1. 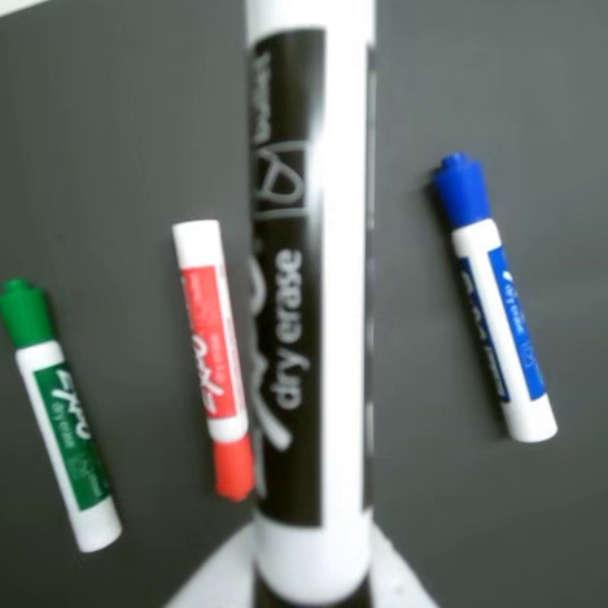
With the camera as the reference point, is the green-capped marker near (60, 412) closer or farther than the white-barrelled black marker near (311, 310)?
farther

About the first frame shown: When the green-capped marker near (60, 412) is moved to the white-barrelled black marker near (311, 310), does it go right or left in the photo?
right

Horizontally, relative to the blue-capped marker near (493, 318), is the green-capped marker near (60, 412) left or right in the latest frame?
left

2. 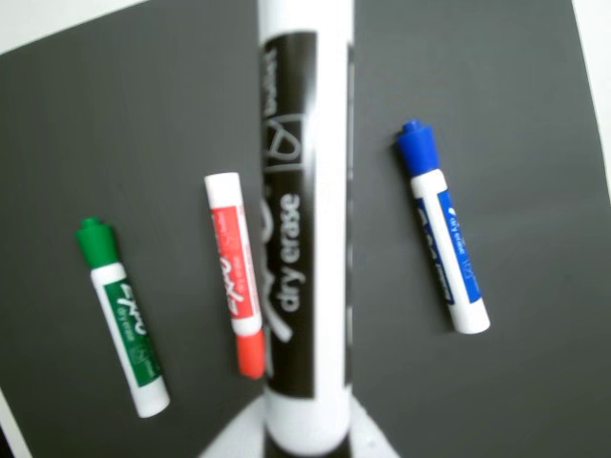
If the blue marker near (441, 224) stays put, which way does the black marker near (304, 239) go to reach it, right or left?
right

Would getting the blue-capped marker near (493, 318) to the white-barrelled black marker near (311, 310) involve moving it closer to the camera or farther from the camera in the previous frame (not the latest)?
closer

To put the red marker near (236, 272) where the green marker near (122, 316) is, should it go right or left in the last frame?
left

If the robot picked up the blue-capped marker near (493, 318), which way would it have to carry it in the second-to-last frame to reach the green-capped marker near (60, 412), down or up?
down

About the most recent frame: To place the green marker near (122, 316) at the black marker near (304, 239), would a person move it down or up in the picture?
up

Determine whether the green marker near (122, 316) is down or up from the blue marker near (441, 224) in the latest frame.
down

